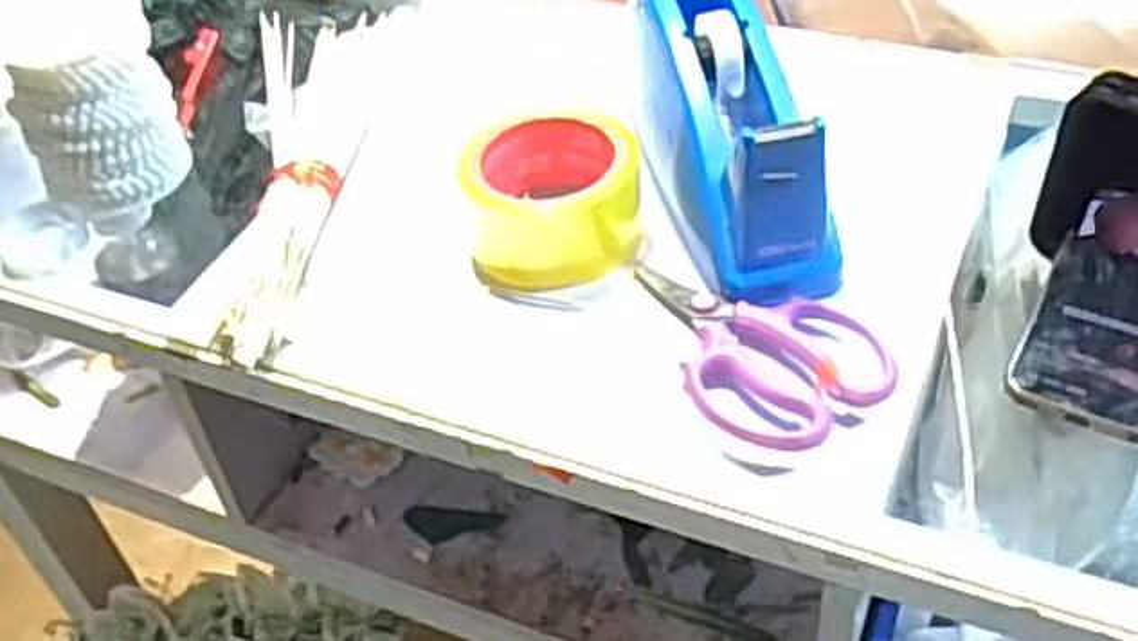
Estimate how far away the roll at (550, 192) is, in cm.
67.4
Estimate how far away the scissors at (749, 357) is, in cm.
60.3
